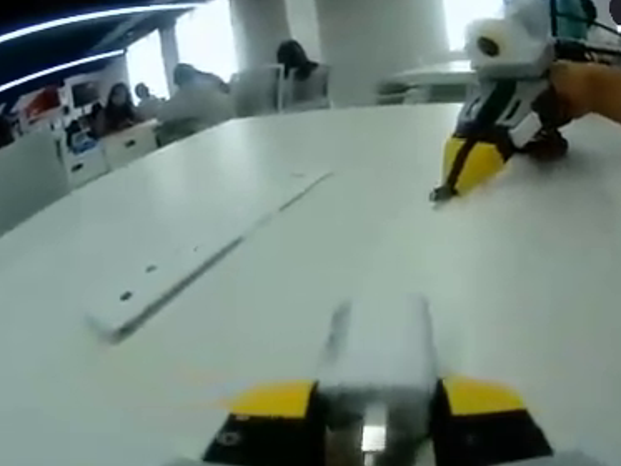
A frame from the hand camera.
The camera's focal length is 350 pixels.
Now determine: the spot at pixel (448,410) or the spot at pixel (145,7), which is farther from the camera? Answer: The spot at pixel (145,7)
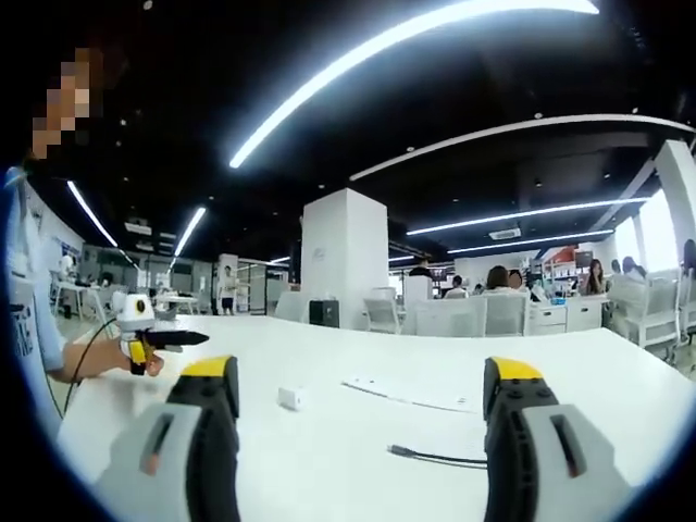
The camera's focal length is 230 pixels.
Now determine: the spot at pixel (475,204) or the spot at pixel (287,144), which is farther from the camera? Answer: The spot at pixel (475,204)
